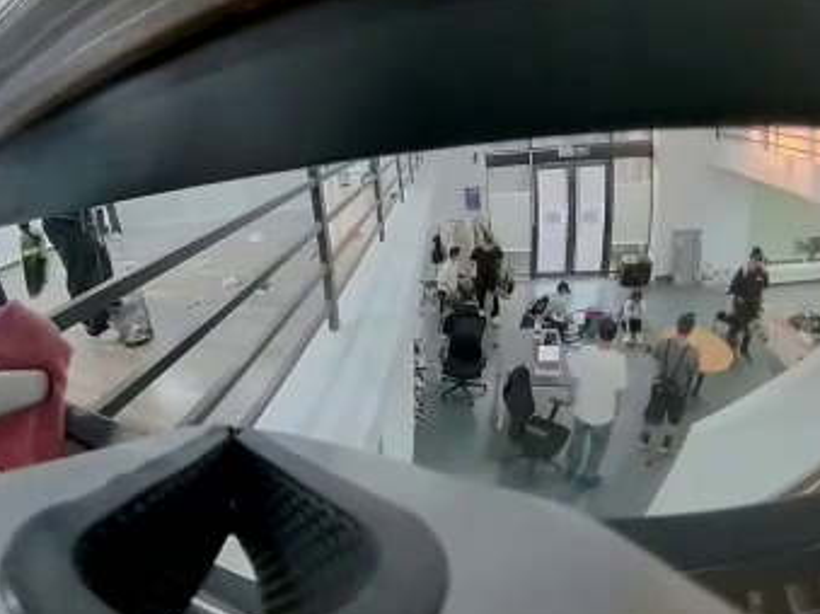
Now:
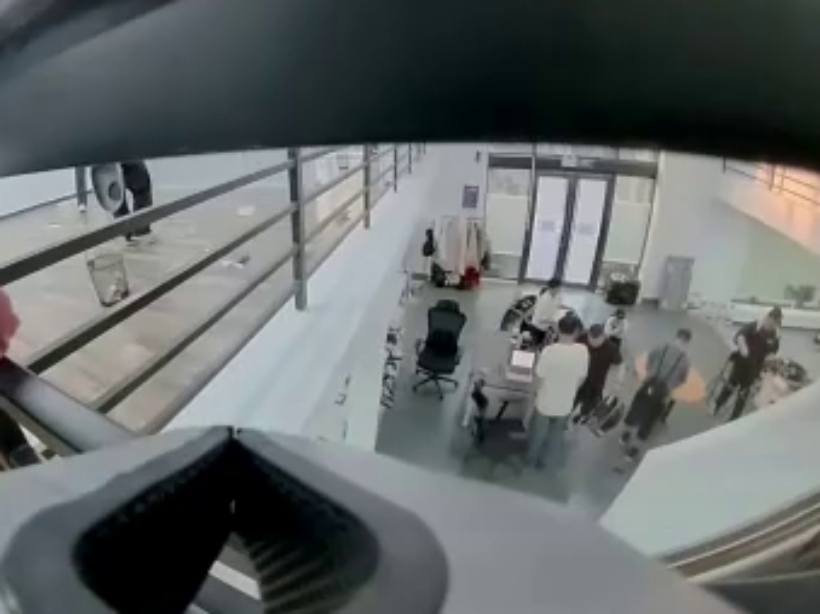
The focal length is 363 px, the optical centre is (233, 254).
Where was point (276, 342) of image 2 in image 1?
[318, 367]
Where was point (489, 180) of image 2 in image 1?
[490, 179]
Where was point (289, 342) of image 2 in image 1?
[330, 365]
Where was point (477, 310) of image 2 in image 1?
[496, 311]
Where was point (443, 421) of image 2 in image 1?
[477, 427]
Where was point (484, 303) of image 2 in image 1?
[501, 302]
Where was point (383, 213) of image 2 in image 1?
[396, 225]
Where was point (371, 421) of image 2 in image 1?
[407, 435]
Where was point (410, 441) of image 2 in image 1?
[445, 449]
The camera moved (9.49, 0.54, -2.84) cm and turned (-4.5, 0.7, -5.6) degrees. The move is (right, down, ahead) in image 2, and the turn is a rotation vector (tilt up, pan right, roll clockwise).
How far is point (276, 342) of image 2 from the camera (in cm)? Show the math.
In image 1: (318, 367)
Lens distortion: small
With the camera's turn undone = (318, 367) rotated by (4.5, -0.7, 5.6) degrees = (302, 343)
Parallax in x = 302 - 276 = 26 px
Pixels from centre = 302 - 233 = 69 px
Depth = (focal length × move right - pixels from centre × move ahead) / parallax = (363 × 9.49 - 69 × (-2.84)) / 26 = (3444.87 - (-195.96)) / 26 = 3640.83 / 26 = 140.0 cm
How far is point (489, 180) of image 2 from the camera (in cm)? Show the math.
In image 1: (490, 179)
Lens distortion: too large to triangulate
Depth by eye ≈ 620.8 cm
